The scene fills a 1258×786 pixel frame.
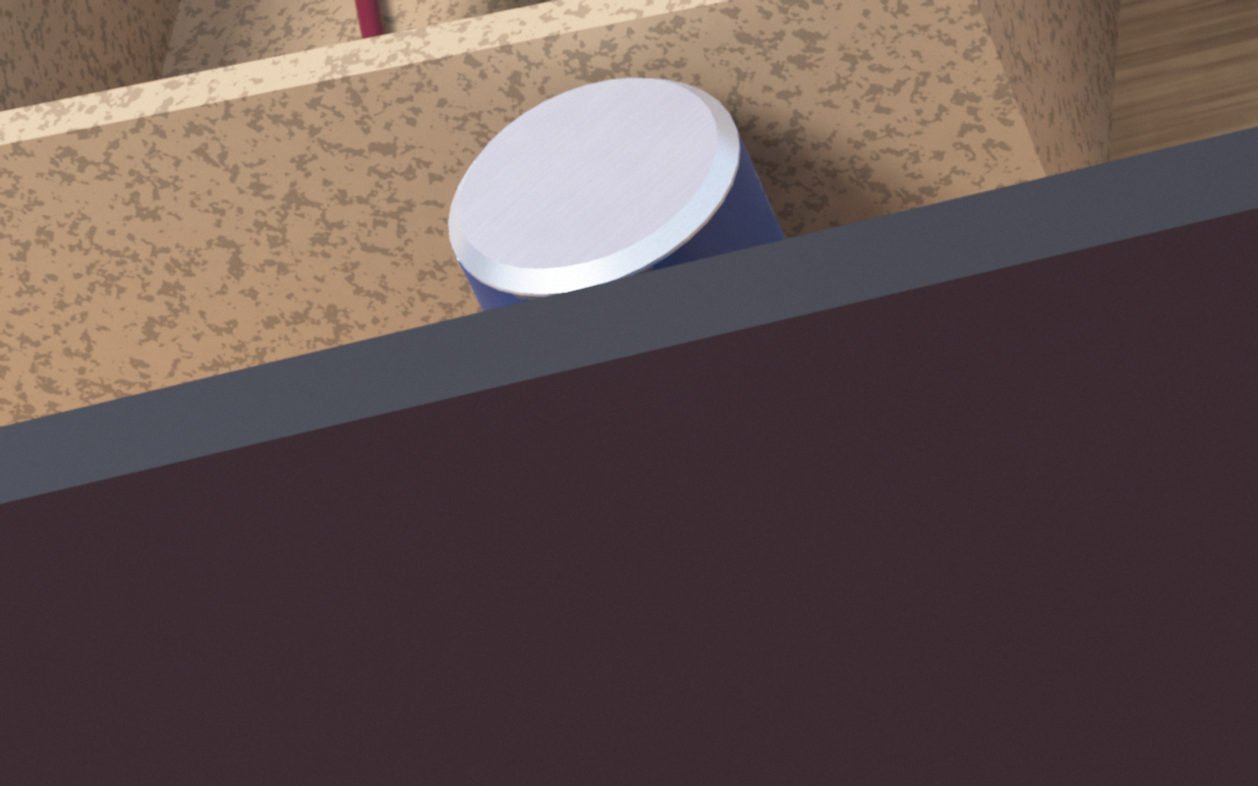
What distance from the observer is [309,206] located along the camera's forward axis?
4.770 ft

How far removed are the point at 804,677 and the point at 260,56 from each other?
66.2cm

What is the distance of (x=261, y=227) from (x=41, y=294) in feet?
0.21

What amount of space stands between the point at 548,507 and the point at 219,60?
0.68 m

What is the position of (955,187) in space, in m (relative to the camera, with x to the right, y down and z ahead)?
(0.081, -0.051, 1.426)

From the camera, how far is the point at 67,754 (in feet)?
3.38

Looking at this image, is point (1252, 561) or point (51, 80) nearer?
point (1252, 561)

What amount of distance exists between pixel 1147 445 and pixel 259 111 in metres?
0.50

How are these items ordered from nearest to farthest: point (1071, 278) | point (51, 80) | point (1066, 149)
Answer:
point (1071, 278)
point (1066, 149)
point (51, 80)

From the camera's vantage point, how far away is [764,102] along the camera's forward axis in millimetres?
1413

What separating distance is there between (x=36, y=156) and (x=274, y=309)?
0.07m

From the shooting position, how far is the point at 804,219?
1439mm

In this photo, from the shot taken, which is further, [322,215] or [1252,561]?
[322,215]

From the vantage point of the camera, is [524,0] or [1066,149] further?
[524,0]

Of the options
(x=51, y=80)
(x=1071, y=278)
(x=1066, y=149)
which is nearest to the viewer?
(x=1071, y=278)

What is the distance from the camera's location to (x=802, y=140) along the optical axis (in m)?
1.42

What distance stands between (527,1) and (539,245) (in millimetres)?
264

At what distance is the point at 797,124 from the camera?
1417mm

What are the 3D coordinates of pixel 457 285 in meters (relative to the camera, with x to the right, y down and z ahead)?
(-0.044, -0.027, 1.468)

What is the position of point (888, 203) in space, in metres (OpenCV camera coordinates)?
(0.065, -0.047, 1.432)

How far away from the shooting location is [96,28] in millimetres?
1613

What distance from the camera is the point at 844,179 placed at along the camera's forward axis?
4.684ft

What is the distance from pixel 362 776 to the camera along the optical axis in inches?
40.65
